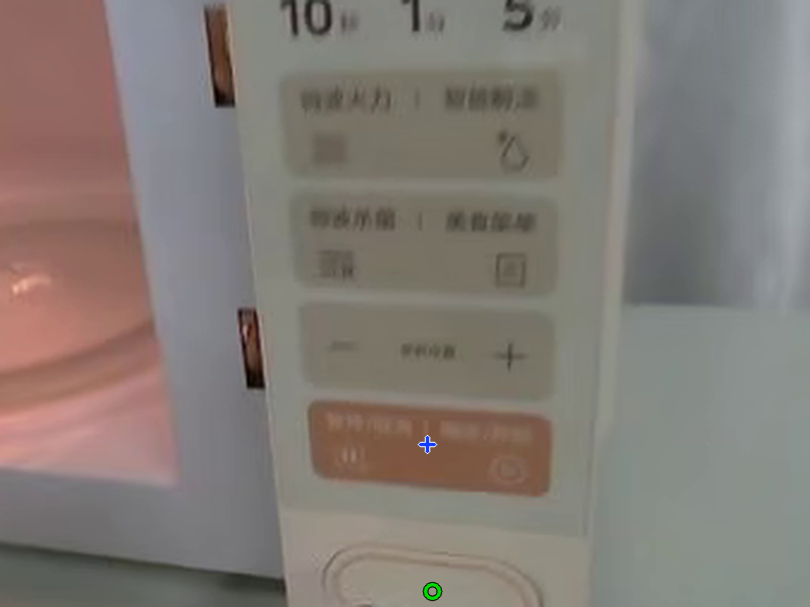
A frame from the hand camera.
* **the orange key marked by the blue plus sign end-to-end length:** 6 centimetres
